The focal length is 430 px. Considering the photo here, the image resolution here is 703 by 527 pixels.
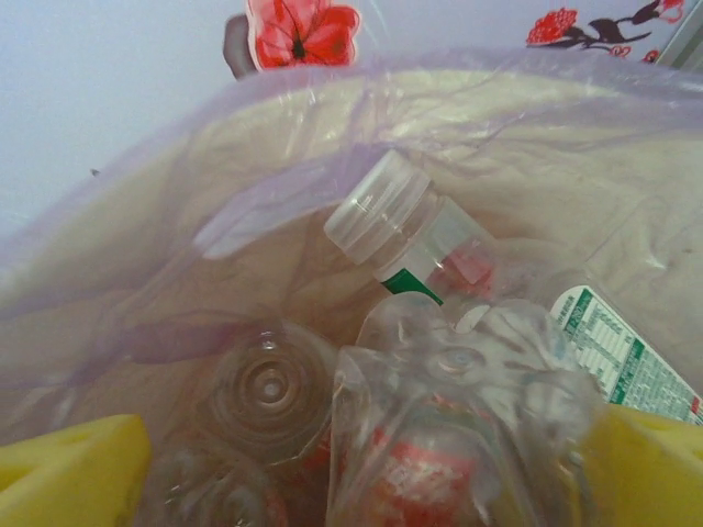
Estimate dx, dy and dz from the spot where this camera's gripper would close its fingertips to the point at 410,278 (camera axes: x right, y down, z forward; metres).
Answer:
(0.018, -0.032, 0.056)

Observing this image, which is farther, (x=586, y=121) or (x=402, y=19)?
(x=402, y=19)

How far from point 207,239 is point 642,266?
181mm

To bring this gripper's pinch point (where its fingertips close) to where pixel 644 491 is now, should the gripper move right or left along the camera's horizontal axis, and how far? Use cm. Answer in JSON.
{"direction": "right", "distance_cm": 4.8}

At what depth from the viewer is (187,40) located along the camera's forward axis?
26.6 cm

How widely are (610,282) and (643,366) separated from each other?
2.39 inches

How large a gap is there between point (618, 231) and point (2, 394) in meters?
0.212

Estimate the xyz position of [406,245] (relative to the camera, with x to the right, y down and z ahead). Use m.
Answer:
(0.018, -0.007, 0.149)

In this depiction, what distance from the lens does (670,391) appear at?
14.7 centimetres

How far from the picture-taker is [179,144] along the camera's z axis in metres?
0.114

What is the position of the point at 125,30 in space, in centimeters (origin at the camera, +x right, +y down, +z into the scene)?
(-13.9, -14.2, 25.7)

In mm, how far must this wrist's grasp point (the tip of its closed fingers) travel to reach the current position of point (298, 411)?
92

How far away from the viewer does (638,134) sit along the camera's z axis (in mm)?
151

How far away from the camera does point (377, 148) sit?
156 mm

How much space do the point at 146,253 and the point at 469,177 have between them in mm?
124

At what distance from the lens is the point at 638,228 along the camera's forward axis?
178 millimetres

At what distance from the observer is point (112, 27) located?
256 mm

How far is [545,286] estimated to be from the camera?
14.6cm

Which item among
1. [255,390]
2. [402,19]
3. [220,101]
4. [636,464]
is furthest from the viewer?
[402,19]

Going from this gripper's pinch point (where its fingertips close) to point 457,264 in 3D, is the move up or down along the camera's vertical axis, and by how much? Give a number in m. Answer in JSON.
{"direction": "up", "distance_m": 0.037}

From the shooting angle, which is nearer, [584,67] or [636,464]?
[636,464]

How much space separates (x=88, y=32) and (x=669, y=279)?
33.9 cm

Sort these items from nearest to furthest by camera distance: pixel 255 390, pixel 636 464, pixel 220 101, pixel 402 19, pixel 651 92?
1. pixel 636 464
2. pixel 220 101
3. pixel 651 92
4. pixel 255 390
5. pixel 402 19

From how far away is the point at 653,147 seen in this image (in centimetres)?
15.3

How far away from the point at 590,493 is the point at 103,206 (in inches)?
4.90

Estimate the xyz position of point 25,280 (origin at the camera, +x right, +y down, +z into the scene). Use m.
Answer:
(-0.067, 0.003, 0.087)
